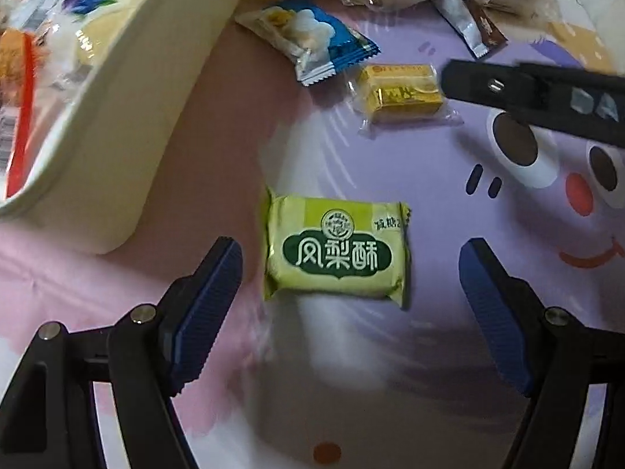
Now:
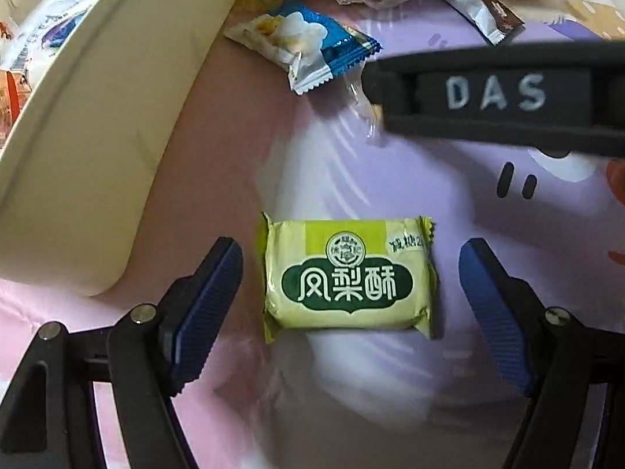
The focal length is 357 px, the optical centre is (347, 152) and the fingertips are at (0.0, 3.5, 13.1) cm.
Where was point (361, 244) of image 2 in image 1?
[350, 221]
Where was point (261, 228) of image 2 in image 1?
[265, 201]
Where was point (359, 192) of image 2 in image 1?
[349, 176]
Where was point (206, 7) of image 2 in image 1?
out of view
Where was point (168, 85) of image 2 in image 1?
[188, 63]
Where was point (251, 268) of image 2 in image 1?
[251, 235]
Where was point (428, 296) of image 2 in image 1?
[403, 271]
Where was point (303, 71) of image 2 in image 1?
[310, 65]
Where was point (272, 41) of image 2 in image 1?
[283, 33]
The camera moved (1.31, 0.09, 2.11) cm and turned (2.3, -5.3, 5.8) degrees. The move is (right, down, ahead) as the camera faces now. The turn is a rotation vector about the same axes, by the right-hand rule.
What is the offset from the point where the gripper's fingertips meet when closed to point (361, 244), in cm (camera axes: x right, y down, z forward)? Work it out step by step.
In image 1: (350, 221)
Lens distortion: small
Without the rotation = (350, 221) rotated by (-2.3, 5.3, -5.8) degrees = (391, 234)
Shift in x = 391 − 361 = 30 px
Pixels from centre = 391 − 347 = 44 px
Depth = (focal length × move right − pixels from centre × move ahead) ÷ shift = (357 × 1.31 − 44 × 2.11) ÷ 30 = (467.67 − 92.84) ÷ 30 = 374.83 ÷ 30 = 12.5 cm
Right of the camera = (x − centre x) × depth ÷ focal length = (361 − 347) × 12.5 ÷ 357 = 0.5 cm
Down from the camera = (y − centre y) × depth ÷ focal length = (244 − 152) × 12.5 ÷ 357 = 3.2 cm
From the fingertips = (right, down, depth) − fingertips = (0.5, 3.2, 12.5) − (0.0, 3.5, 13.1) = (0.5, -0.3, -0.6) cm
Would closing now pinch that exact spot? yes
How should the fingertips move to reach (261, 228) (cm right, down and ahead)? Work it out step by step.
In image 1: (265, 201)
Lens distortion: small
Without the rotation = (265, 201) rotated by (-2.3, 5.3, -5.8) degrees = (305, 221)
Shift in x = 305 − 261 = 44 px
Pixels from centre = 305 − 347 = -42 px
Depth = (focal length × move right − pixels from centre × move ahead) ÷ shift = (357 × 1.31 − (-42) × 2.11) ÷ 44 = (467.67 − (-88.62)) ÷ 44 = 556.29 ÷ 44 = 12.6 cm
Right of the camera ≈ -3.2 cm
Down from the camera ≈ 2.8 cm
From the fingertips = (right, down, depth) − fingertips = (-3.2, 2.8, 12.6) − (0.0, 3.5, 13.1) = (-3.2, -0.7, -0.5) cm
Would closing now pinch that exact spot? maybe
